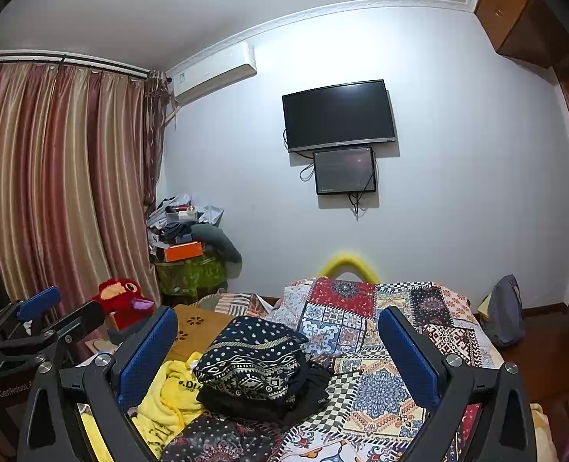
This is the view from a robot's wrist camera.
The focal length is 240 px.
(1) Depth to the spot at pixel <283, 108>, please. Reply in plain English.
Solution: Maybe 5.0 feet.
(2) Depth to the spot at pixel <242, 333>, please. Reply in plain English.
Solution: Maybe 1.7 feet.
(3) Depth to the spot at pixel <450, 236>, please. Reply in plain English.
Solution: Maybe 4.3 feet.
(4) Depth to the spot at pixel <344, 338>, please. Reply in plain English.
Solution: Maybe 2.3 feet.
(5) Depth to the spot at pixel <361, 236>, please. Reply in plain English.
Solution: Maybe 5.1 feet.
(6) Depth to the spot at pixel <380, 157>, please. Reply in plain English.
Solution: Maybe 4.6 feet.
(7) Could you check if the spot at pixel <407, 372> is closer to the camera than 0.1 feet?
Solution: nope
